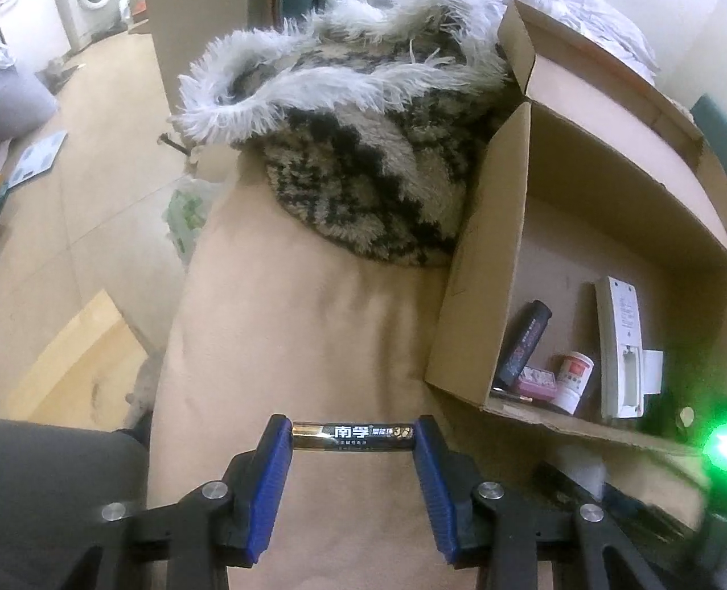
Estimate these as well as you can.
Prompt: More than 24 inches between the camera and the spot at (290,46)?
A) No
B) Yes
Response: A)

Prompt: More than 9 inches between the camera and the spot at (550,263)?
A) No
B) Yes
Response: B)

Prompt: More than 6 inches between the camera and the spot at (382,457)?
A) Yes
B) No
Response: A)

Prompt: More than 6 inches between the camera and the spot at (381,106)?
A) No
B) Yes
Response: B)

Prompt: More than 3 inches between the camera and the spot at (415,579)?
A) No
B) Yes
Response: B)

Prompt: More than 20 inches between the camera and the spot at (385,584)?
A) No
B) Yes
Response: A)

